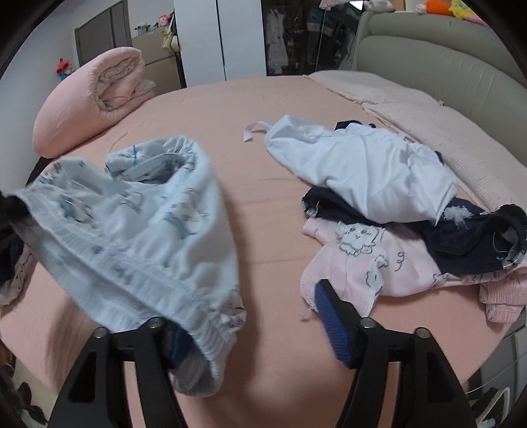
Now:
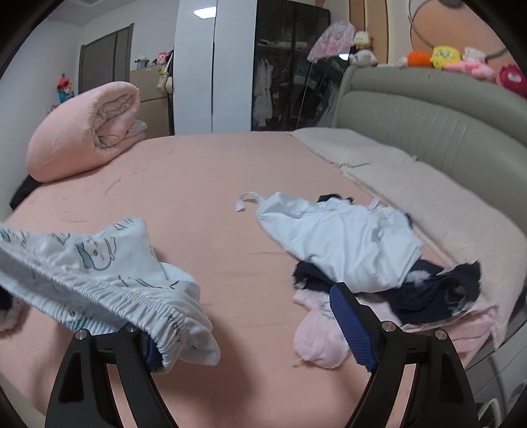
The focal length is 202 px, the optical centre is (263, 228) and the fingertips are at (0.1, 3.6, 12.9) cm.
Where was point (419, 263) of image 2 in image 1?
[456, 201]
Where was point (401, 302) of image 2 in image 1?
[440, 244]
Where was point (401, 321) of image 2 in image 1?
[439, 269]
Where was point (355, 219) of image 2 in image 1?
[379, 140]
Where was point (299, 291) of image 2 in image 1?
[310, 219]
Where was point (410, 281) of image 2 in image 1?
[449, 219]
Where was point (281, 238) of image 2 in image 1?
[291, 162]
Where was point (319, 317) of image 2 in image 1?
[335, 253]
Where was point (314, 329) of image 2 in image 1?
[328, 268]
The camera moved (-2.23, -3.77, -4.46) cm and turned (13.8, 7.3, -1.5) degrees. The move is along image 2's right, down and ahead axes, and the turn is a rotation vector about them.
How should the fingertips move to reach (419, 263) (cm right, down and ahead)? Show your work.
Match in image 1: (456, 201)
Lens distortion: too large to triangulate
Depth by eye ≈ 21.3 cm
Right of the camera ≈ 21.4 cm
Down from the camera ≈ 4.9 cm
Offset = (right, down, depth) − fingertips = (21.4, 4.9, 21.3) − (0.1, 3.6, 12.9) = (21.3, 1.3, 8.4) cm
Between the fingers? no
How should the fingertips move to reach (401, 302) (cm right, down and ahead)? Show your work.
Match in image 1: (440, 244)
Lens distortion: too large to triangulate
Depth by eye ≈ 17.8 cm
Right of the camera ≈ 15.6 cm
Down from the camera ≈ 8.5 cm
Offset = (right, down, depth) − fingertips = (15.6, 8.5, 17.8) − (0.1, 3.6, 12.9) = (15.5, 4.9, 4.9) cm
Between the fingers? no
